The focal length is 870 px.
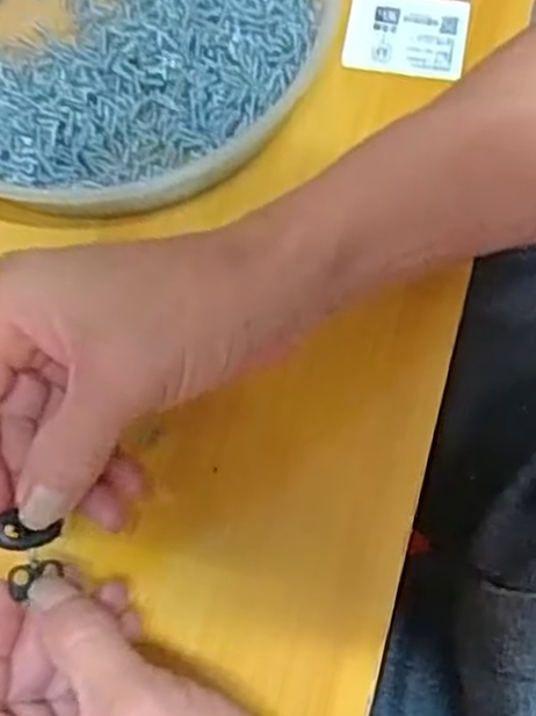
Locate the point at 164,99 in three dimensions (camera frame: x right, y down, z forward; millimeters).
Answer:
(-46, -119, 430)

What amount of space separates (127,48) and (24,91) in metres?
0.051

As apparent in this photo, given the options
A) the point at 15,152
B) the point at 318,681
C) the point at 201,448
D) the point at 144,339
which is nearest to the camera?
the point at 144,339

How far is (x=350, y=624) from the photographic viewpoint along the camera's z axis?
337mm

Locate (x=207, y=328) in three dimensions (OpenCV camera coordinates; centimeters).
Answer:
(-1.9, -0.9, 29.1)

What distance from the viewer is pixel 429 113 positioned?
32.9cm

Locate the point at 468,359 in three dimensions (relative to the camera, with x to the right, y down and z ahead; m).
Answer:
(0.099, 0.001, 0.423)

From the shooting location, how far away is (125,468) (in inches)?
13.04

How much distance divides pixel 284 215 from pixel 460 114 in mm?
78

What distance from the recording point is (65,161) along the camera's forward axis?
418 mm

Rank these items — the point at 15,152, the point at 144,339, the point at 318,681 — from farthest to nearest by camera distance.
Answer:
the point at 15,152
the point at 318,681
the point at 144,339

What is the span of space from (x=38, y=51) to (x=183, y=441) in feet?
0.699

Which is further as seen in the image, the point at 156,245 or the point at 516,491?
the point at 516,491

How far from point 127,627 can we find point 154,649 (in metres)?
0.036

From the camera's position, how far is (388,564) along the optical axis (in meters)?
0.345

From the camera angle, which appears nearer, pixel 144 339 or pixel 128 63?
pixel 144 339

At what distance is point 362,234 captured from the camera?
12.16 inches

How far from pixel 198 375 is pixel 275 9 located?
0.778ft

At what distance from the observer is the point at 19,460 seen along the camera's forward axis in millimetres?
319

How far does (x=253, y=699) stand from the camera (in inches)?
12.93

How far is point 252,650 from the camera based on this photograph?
33.6 cm

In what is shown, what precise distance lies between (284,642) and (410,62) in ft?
0.943

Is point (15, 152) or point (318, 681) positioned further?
point (15, 152)
